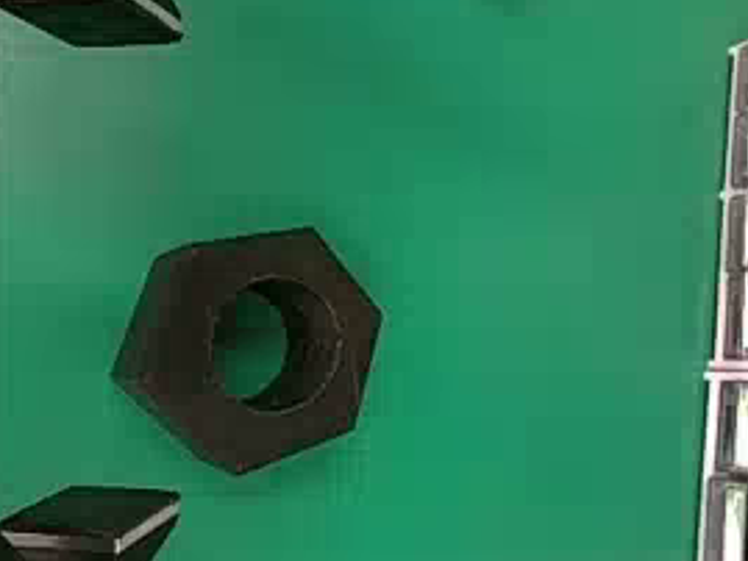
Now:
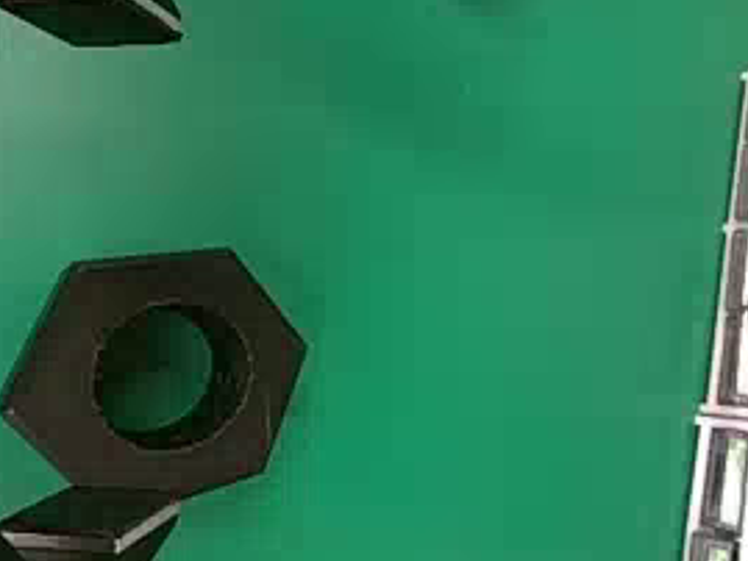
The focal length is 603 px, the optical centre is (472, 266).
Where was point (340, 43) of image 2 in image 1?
[376, 33]
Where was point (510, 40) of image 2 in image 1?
[523, 25]
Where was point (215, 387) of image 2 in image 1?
[301, 356]
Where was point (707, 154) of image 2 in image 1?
[702, 126]
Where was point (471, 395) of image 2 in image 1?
[509, 359]
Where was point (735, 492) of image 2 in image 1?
[746, 438]
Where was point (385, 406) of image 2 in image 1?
[436, 372]
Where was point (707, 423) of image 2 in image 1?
[716, 378]
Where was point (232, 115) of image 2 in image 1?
[287, 105]
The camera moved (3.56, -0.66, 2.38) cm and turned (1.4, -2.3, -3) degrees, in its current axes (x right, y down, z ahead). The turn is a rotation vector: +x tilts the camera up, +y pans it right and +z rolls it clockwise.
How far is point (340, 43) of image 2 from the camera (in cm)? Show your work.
Same point in image 1: (376, 33)
Lens distortion: small
With the camera's turn undone = (376, 33) rotated by (-1.4, 2.3, 3) degrees = (413, 47)
Disparity in x = 413 - 340 = 73 px
Pixels from centre = 413 - 472 = -59 px
Depth = (focal length * move right - pixels from centre * move ahead) / disparity = (603 * 3.56 - (-59) * 2.38) / 73 = (2146.68 - (-140.42)) / 73 = 2287.1 / 73 = 31.3 cm
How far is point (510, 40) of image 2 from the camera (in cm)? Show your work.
Same point in image 1: (523, 25)
Lens distortion: small
With the camera's turn undone = (523, 25) rotated by (-1.4, 2.3, 3) degrees = (559, 44)
Disparity in x = 559 - 510 = 49 px
Pixels from centre = 559 - 472 = 87 px
Depth = (focal length * move right - pixels from centre * move ahead) / disparity = (603 * 3.56 - 87 * 2.38) / 49 = (2146.68 - 207.06) / 49 = 1939.62 / 49 = 39.6 cm
